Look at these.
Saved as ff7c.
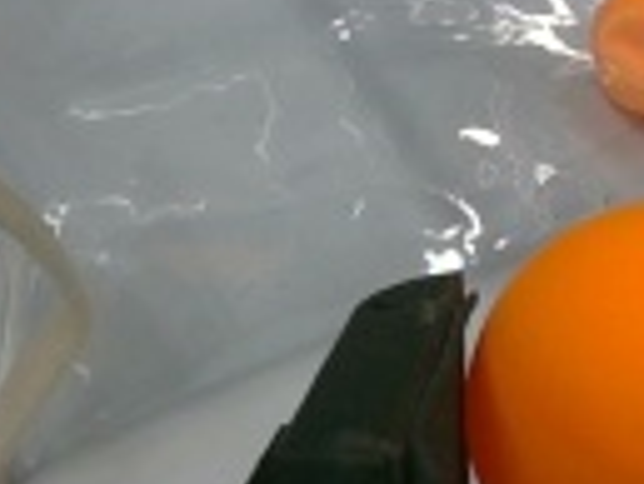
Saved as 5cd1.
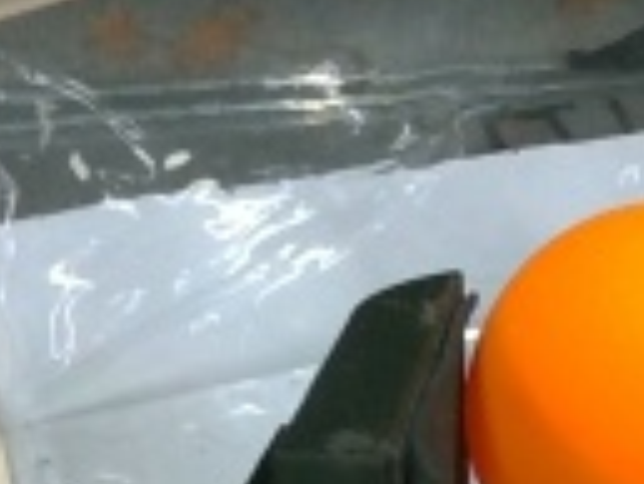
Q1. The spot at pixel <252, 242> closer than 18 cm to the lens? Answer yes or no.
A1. No.

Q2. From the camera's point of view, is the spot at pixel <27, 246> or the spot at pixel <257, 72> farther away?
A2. The spot at pixel <27, 246>.

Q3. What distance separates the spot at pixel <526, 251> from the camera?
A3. Around 44.2 cm.

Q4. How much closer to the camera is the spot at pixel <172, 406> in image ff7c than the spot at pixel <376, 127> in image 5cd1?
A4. 10.3 cm.

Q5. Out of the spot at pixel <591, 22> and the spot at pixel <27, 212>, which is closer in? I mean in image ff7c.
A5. The spot at pixel <27, 212>.

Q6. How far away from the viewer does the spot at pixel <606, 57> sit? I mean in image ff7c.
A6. Around 29.7 cm.

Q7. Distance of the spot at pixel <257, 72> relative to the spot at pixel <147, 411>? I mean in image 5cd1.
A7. Around 12.9 cm.

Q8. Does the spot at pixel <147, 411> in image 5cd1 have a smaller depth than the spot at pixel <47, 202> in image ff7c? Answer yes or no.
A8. No.

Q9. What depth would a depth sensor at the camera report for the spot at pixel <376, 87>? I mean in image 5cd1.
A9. Around 34.6 cm.

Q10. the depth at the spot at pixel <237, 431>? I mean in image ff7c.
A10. Around 26.2 cm.

